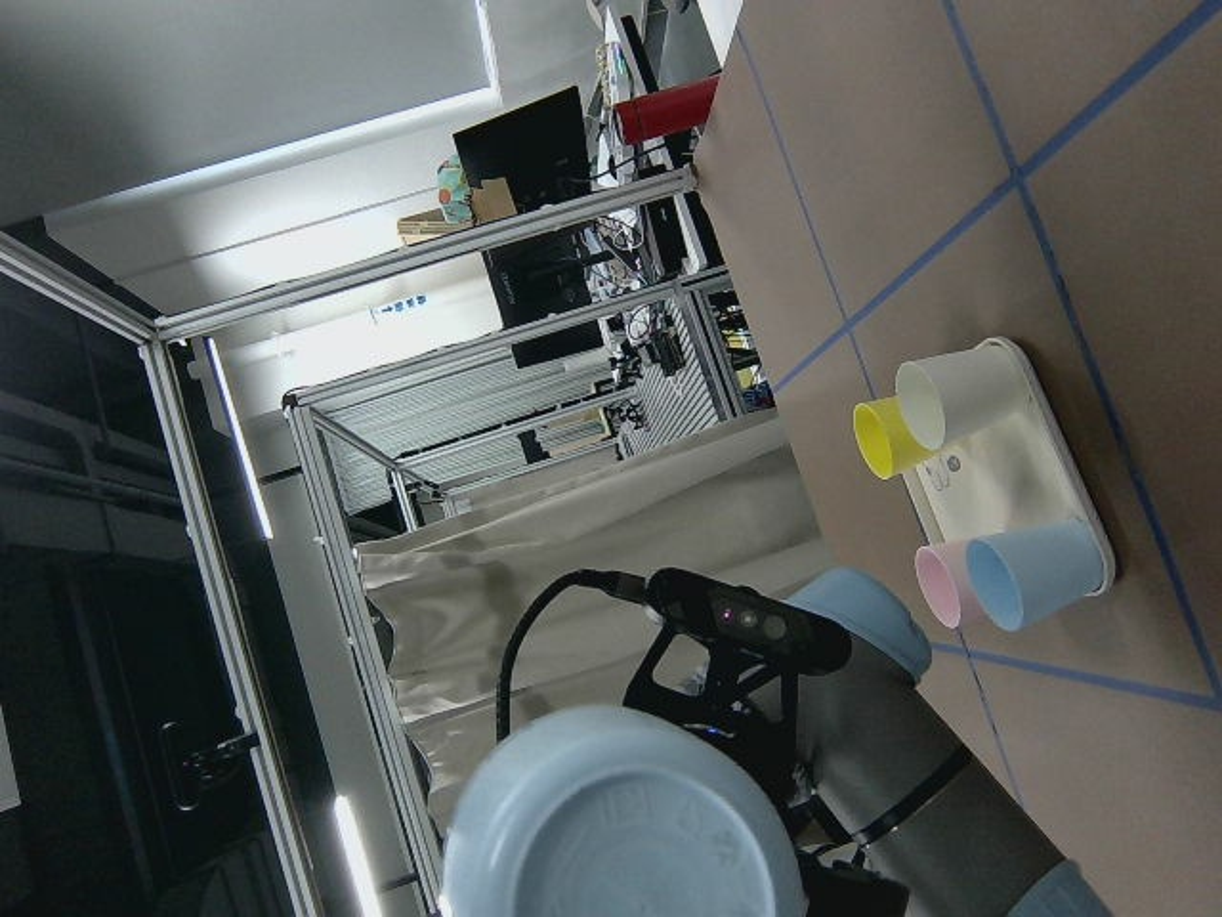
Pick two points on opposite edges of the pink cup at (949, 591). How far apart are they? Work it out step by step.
True size: about 7.4 cm
Edges: (938, 544), (958, 626)
Size in the image = sqrt((958 - 938)^2 + (626 - 544)^2) = 84 px
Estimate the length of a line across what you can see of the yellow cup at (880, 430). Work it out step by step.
True size: about 7.6 cm
Edges: (862, 403), (907, 469)
Size in the image = sqrt((907 - 862)^2 + (469 - 403)^2) = 80 px
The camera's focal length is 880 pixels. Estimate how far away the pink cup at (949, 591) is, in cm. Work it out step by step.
Distance = focal length * true size / size in the image = 880 * 7.4 / 84 = 77.5 cm
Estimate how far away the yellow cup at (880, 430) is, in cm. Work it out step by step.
Distance = focal length * true size / size in the image = 880 * 7.6 / 80 = 83.6 cm
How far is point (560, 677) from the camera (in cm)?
195.1
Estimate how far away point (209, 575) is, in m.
1.32
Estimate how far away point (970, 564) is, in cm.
72.5
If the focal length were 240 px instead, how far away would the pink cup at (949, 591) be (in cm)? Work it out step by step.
Distance = focal length * true size / size in the image = 240 * 7.4 / 84 = 21.1 cm
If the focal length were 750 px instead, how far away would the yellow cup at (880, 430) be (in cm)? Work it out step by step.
Distance = focal length * true size / size in the image = 750 * 7.6 / 80 = 71.2 cm
